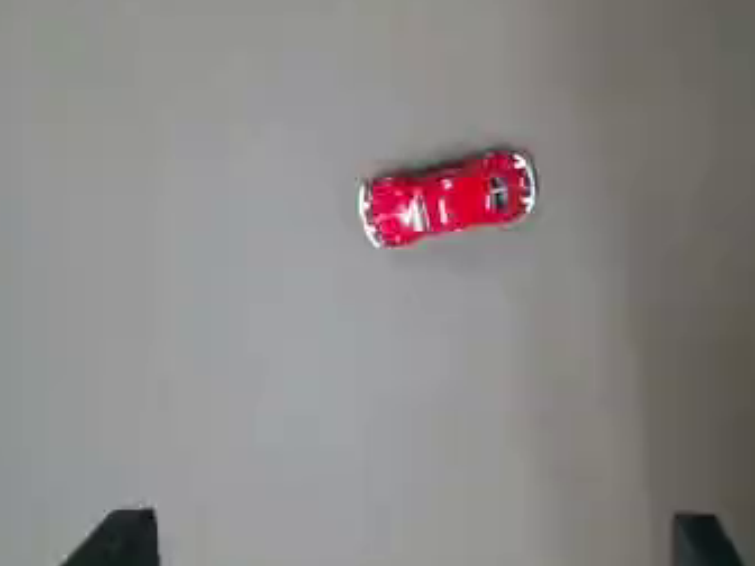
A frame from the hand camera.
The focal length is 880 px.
1. How far forward is the car, measured from the fingertips along where the gripper points (centimetres)? Roughly is fine.
43 cm
2. Determine the vertical component, in the gripper camera image, of the car's offset from the gripper's pointing line. Use centimetres. Roughly is fine.
3 cm up
